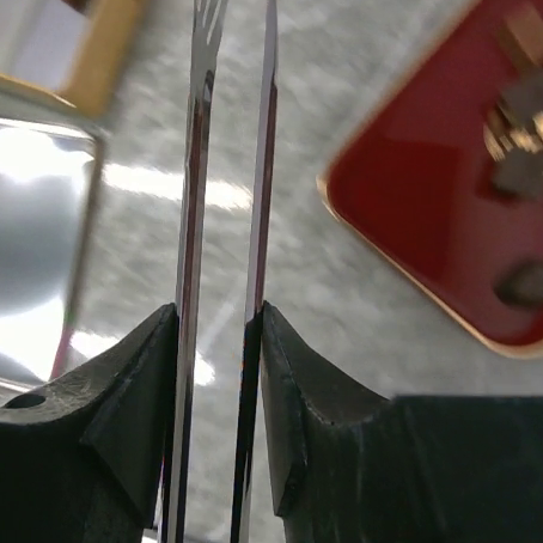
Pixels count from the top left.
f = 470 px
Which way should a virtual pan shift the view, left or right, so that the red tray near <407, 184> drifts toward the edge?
left
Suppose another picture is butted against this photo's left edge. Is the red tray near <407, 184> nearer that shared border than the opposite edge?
no
